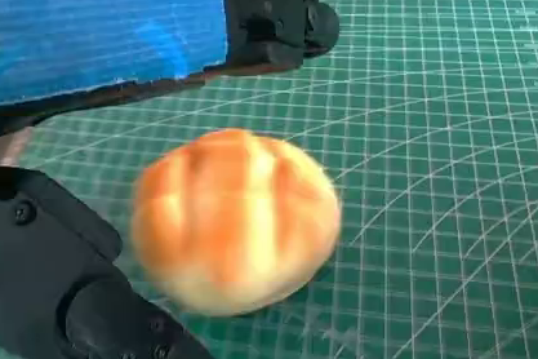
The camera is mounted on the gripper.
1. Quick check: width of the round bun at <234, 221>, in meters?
~0.075 m.
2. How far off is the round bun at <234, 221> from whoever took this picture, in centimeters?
~16.7 cm.
